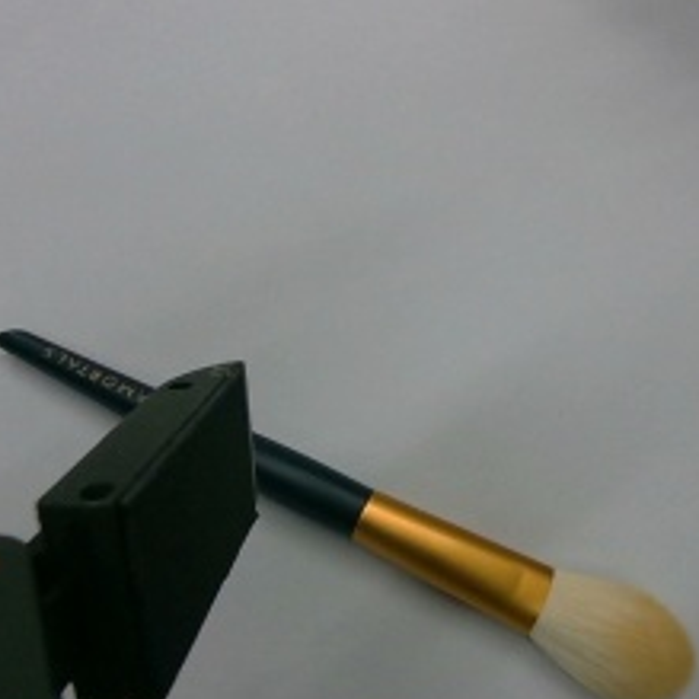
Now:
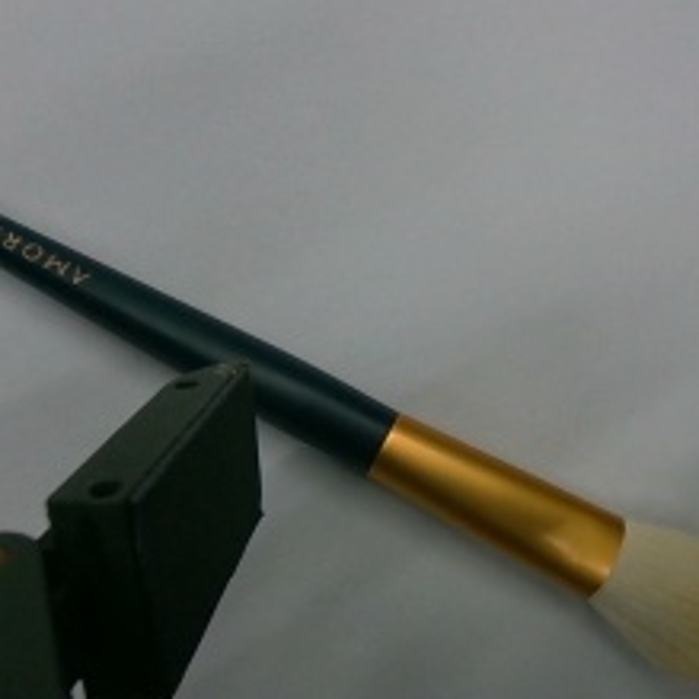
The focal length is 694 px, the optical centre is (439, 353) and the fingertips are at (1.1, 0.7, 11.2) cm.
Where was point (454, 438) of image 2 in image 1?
[419, 509]
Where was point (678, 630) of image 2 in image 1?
[599, 650]
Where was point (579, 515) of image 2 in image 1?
[517, 564]
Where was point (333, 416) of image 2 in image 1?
[323, 493]
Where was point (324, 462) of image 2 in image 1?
[318, 531]
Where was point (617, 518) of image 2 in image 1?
[547, 567]
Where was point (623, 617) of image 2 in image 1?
[556, 644]
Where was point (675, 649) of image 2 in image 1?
[598, 666]
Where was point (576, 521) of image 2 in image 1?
[515, 569]
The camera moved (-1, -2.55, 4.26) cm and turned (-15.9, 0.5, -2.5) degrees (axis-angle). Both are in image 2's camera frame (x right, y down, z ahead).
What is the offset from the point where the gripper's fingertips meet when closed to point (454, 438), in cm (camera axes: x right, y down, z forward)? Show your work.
In image 1: (419, 509)
Lens distortion: small
With the camera's turn undone = (419, 509) rotated by (15.9, -0.5, 2.5) degrees = (411, 313)
Shift in y = 313 - 438 = -125 px
Pixels from centre = 313 - 353 = -40 px
Depth = (focal length * move down - pixels from centre * move ahead) / shift = (694 * (-2.55) - (-40) * 4.26) / (-125) = (-1769.7 - (-170.4)) / (-125) = -1599.3 / (-125) = 12.8 cm
Right of the camera = (x - centre x) * depth / focal length = (454 - 439) * 12.8 / 694 = 0.3 cm
Down from the camera = (y - centre y) * depth / focal length = (438 - 353) * 12.8 / 694 = 1.6 cm
From the fingertips = (right, down, depth) - fingertips = (0.3, 1.6, 12.8) - (1.1, 0.7, 11.2) = (-0.8, 0.9, 1.6) cm
Would closing now pinch that exact spot? maybe
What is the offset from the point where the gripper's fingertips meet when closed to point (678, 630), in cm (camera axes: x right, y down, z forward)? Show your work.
In image 1: (599, 650)
Lens distortion: small
With the camera's turn undone = (599, 650) rotated by (15.9, -0.5, 2.5) degrees = (573, 447)
Shift in y = 447 - 630 = -183 px
Pixels from centre = 447 - 353 = 94 px
Depth = (focal length * move down - pixels from centre * move ahead) / shift = (694 * (-2.55) - 94 * 4.26) / (-183) = (-1769.7 - 400.44) / (-183) = -2170.14 / (-183) = 11.9 cm
Right of the camera = (x - centre x) * depth / focal length = (678 - 439) * 11.9 / 694 = 4.1 cm
Down from the camera = (y - centre y) * depth / focal length = (630 - 353) * 11.9 / 694 = 4.7 cm
From the fingertips = (right, down, depth) - fingertips = (4.1, 4.7, 11.9) - (1.1, 0.7, 11.2) = (3.0, 4.0, 0.7) cm
Would closing now pinch that exact spot? no
